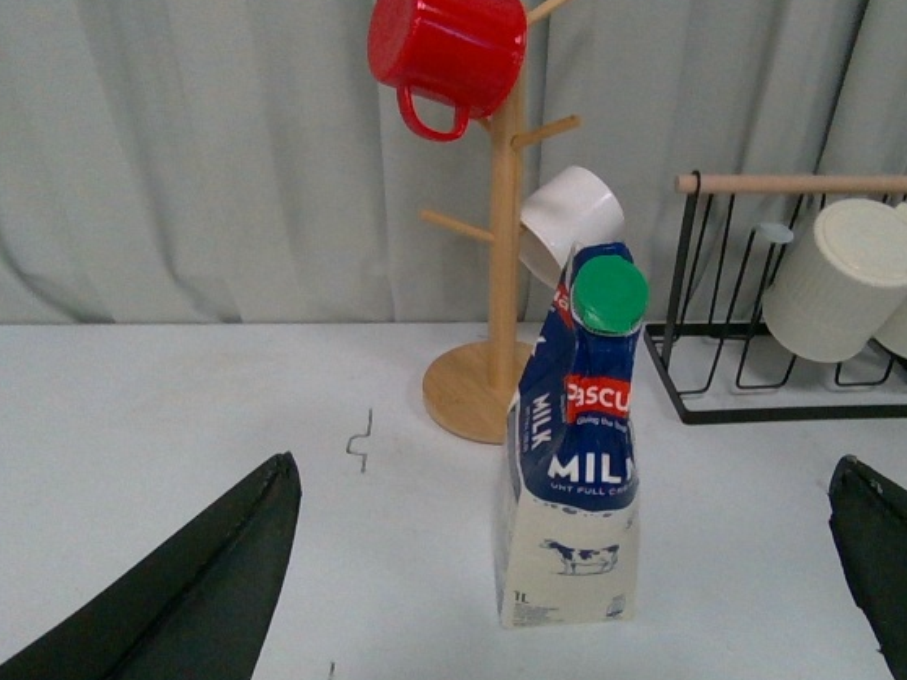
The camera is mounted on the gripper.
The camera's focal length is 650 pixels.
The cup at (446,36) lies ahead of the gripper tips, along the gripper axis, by 30 cm.
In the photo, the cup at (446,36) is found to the left of the gripper.
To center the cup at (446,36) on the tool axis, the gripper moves 3 cm left and 3 cm up.
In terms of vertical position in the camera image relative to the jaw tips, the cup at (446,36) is further up.
